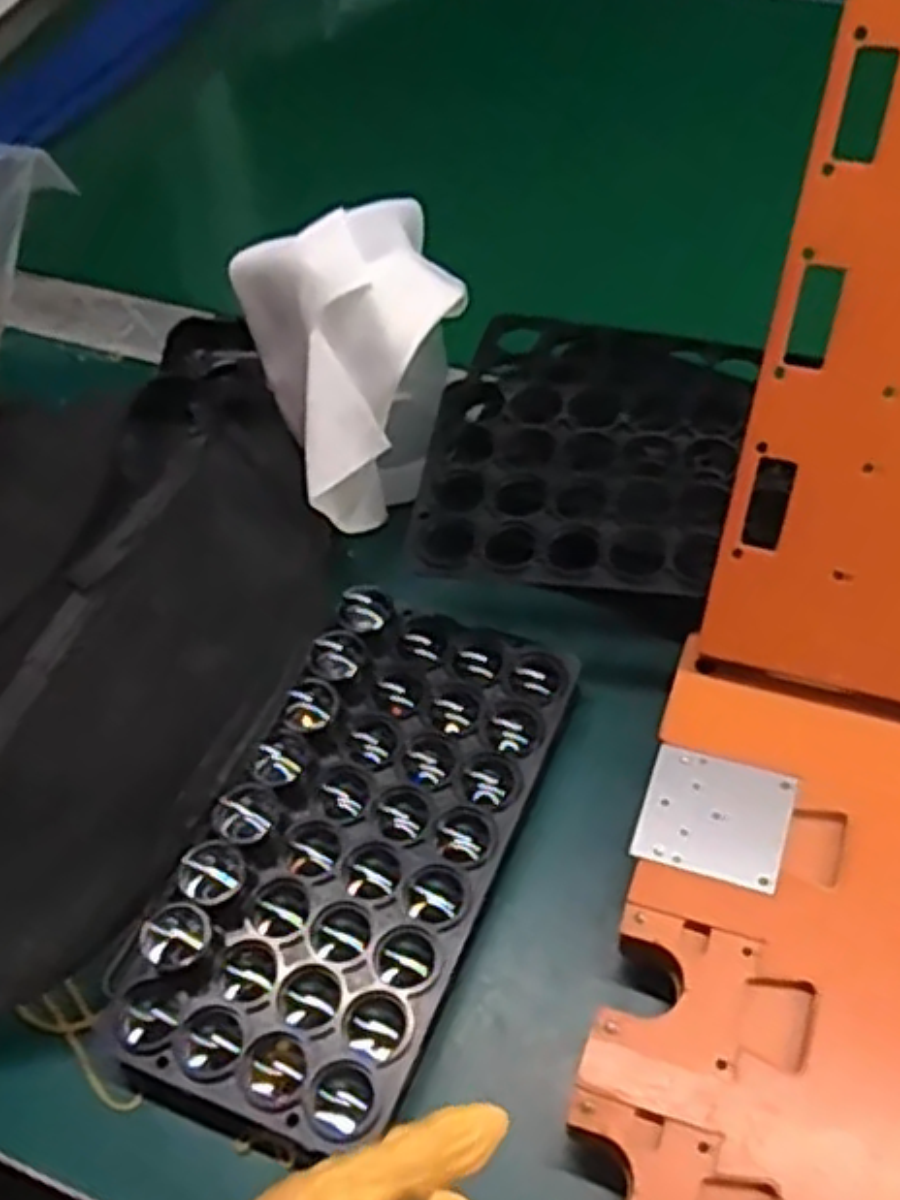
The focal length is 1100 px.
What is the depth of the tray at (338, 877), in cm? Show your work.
Edges: (437, 614), (217, 1130)
True size ≈ 19.8 cm
Size in the image = √((437 − 217)² + (1130 − 614)²) = 561 px
Depth = focal length × true size / size in the image = 1100 × 19.8 / 561 = 38.8 cm
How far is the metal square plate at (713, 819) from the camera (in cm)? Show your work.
Edges: (643, 799), (787, 839)
True size ≈ 5.0 cm
Size in the image = √((787 − 643)² + (839 − 799)²) = 149 px
Depth = focal length × true size / size in the image = 1100 × 5.0 / 149 = 36.9 cm
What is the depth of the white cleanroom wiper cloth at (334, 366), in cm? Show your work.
Edges: (316, 220), (414, 498)
True size ≈ 12.1 cm
Size in the image = √((414 − 316)² + (498 − 220)²) = 295 px
Depth = focal length × true size / size in the image = 1100 × 12.1 / 295 = 45.1 cm
